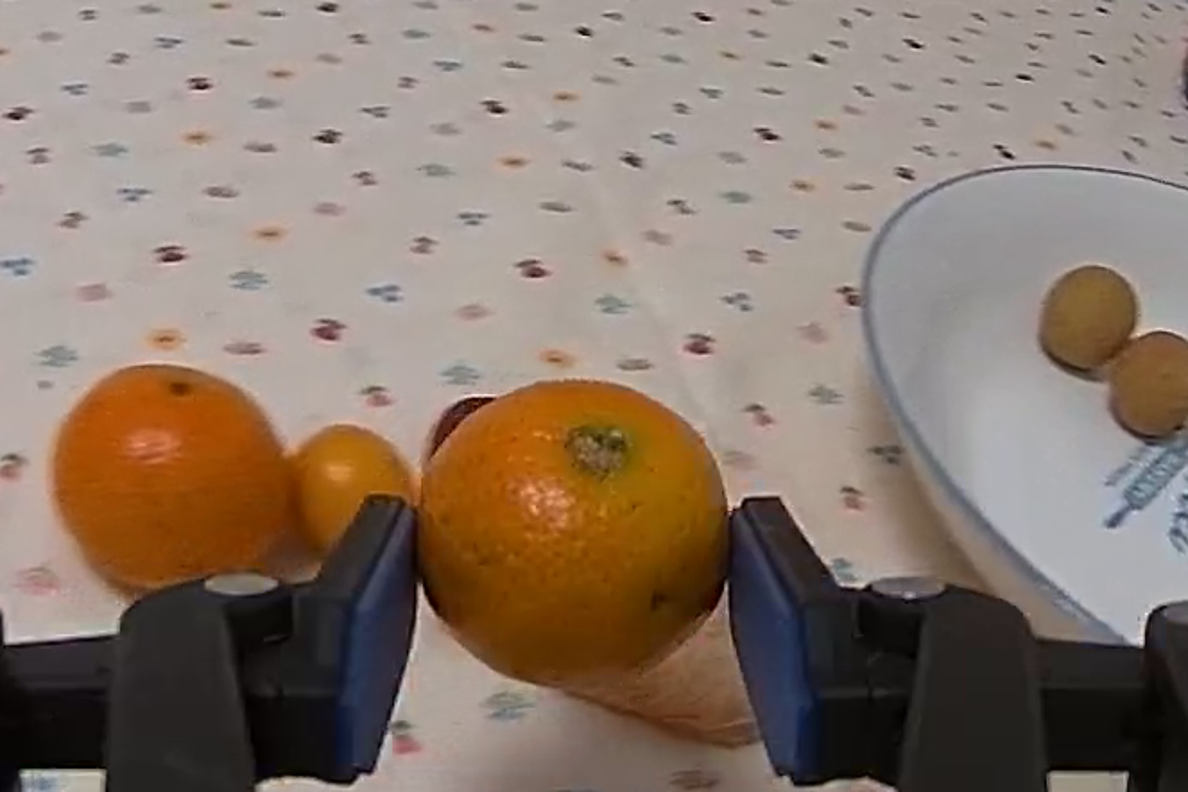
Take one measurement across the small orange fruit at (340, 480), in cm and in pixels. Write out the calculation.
Physical size ≈ 2.2 cm
Opposite edges: (295, 510), (393, 446)
Size in the image = √((393 - 295)² + (510 - 446)²) = 117 px
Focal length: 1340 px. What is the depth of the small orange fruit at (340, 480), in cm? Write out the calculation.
Distance = focal length · physical size / size in the image = 1340 · 2.2 / 117 = 25.2 cm
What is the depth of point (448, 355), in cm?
30.2
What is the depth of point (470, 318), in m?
0.315
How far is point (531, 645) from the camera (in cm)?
14.3
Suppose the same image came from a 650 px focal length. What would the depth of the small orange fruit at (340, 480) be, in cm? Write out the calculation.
Distance = focal length · physical size / size in the image = 650 · 2.2 / 117 = 12.2 cm
